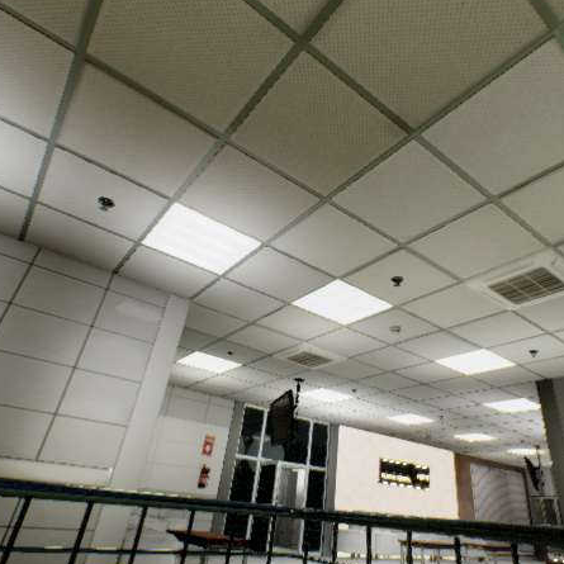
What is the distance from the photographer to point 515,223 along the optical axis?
341cm

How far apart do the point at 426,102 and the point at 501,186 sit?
3.51 feet

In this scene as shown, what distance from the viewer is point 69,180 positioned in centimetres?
381

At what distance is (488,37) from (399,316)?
3.82 m

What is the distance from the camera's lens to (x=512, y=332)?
5402 mm

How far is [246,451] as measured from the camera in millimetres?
10982

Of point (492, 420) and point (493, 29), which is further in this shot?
point (492, 420)

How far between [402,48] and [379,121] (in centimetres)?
53

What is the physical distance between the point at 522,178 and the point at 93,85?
3.20 m

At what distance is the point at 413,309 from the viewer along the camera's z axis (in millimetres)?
5176

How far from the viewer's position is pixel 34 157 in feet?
11.8

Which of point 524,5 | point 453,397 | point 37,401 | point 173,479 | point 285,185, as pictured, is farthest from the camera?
point 173,479

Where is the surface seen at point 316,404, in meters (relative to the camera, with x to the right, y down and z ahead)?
(0.95, 3.14, 10.66)

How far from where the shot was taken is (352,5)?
6.79 feet

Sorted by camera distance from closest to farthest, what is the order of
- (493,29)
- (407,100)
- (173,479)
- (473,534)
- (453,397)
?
(473,534) < (493,29) < (407,100) < (453,397) < (173,479)

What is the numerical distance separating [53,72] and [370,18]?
6.91ft

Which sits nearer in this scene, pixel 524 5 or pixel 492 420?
pixel 524 5

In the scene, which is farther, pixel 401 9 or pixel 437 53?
pixel 437 53

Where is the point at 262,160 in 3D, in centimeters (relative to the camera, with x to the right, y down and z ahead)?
(-14, -98, 323)

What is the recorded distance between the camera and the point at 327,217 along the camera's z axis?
12.2ft

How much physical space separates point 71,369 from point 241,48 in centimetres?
393

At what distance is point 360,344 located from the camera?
6491mm

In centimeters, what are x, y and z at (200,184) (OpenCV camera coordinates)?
(-68, -86, 358)
